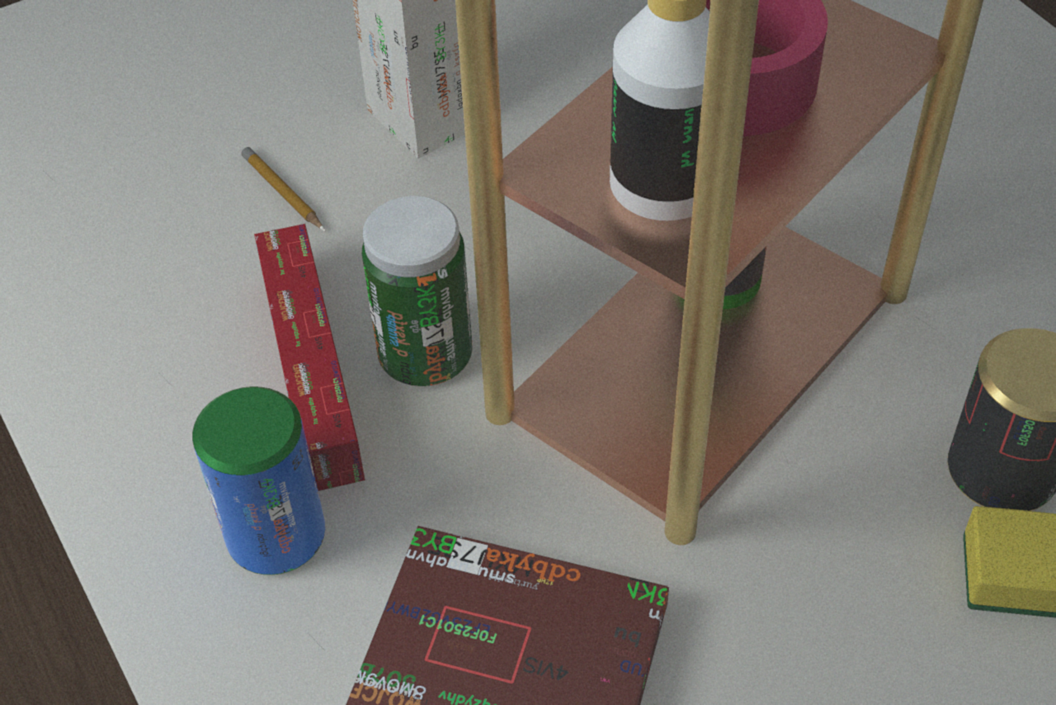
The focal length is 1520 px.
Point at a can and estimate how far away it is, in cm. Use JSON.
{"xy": [1009, 423], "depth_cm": 93.5}
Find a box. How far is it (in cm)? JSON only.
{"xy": [309, 355], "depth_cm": 104.4}
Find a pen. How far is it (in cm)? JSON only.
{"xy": [281, 187], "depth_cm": 120.1}
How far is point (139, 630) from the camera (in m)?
0.964
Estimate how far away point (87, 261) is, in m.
1.168
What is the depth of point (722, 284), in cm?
80.2
